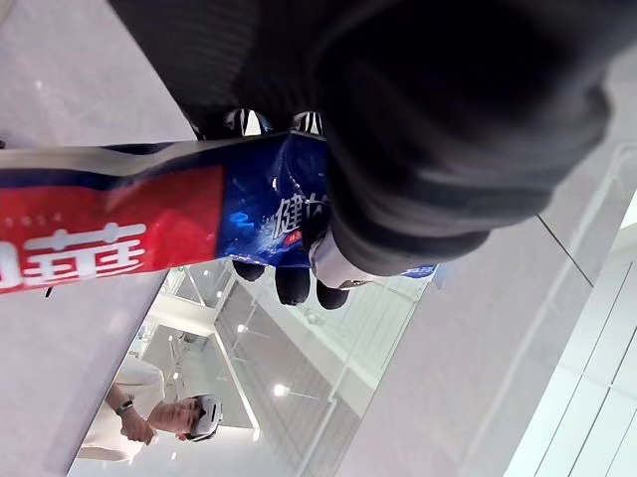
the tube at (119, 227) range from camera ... 3.0 inches.
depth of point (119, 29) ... 15.3 inches.
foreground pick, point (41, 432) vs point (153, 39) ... Point (153, 39).
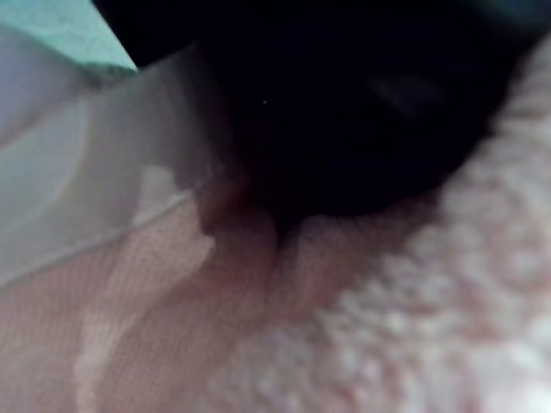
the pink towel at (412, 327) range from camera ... 2.0 inches.
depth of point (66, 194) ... 3.0 inches.
